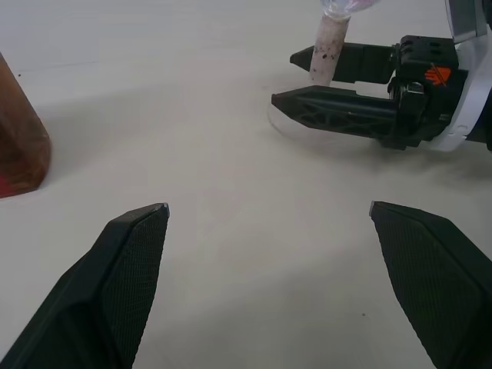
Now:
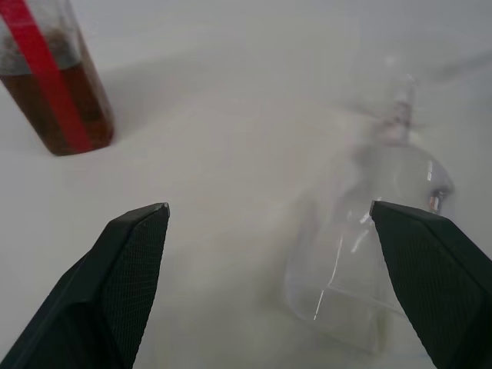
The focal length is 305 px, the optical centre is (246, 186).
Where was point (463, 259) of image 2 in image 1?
on the gripper
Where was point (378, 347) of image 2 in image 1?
out of view
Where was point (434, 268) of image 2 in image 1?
on the gripper
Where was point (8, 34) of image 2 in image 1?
out of view
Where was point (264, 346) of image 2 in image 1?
out of view
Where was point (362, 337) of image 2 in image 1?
out of view
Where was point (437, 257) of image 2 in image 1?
on the gripper
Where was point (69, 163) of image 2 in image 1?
out of view
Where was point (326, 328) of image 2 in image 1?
out of view
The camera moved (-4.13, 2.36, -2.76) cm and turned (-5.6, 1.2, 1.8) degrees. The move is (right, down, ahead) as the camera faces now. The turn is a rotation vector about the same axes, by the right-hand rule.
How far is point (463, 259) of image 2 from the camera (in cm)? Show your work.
Match in image 1: it moves with the camera, so can't triangulate
Depth by eye ~ 6.4 cm
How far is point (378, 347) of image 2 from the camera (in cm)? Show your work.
Match in image 1: out of view, so can't triangulate
Depth by eye ~ 13.2 cm
